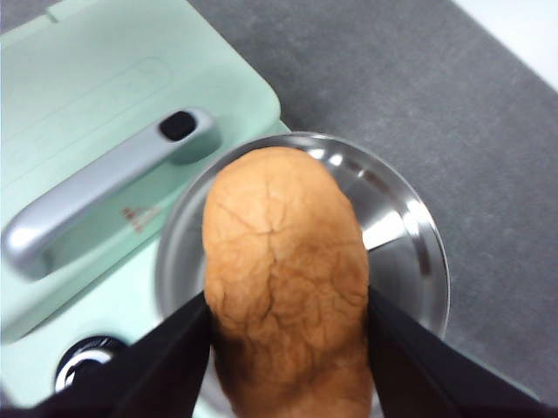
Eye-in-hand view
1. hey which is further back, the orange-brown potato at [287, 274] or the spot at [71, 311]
The spot at [71, 311].
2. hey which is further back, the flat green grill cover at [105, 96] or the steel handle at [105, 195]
The flat green grill cover.
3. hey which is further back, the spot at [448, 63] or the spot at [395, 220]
The spot at [448, 63].
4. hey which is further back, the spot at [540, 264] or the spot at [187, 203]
The spot at [540, 264].
